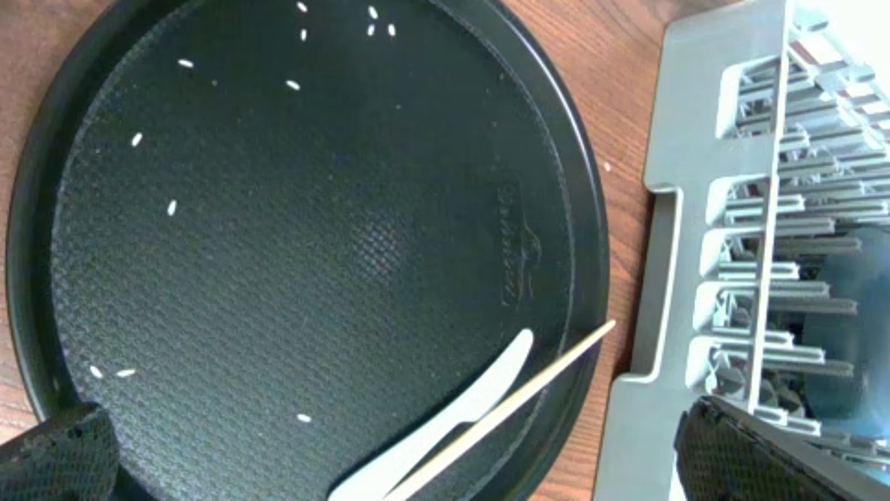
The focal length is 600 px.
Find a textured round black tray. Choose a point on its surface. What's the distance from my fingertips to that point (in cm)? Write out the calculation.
Where the fingertips would meet: at (393, 433), depth ≈ 9.5 cm
Textured round black tray: at (306, 212), depth ≈ 32.0 cm
Forward = object depth − fingertip depth = 32.0 − 9.5 = 22.5 cm
Right of the fingertips ≈ -4.8 cm
Down from the fingertips ≈ -3.8 cm
Straight-line distance = √(forward² + right² + down²) = √(22.5² + (-4.8)² + (-3.8)²) = 23.3 cm
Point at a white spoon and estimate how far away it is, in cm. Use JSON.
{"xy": [367, 485], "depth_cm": 32.4}
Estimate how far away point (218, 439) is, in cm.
28.7
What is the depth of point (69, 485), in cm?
8.2
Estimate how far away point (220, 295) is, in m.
0.293
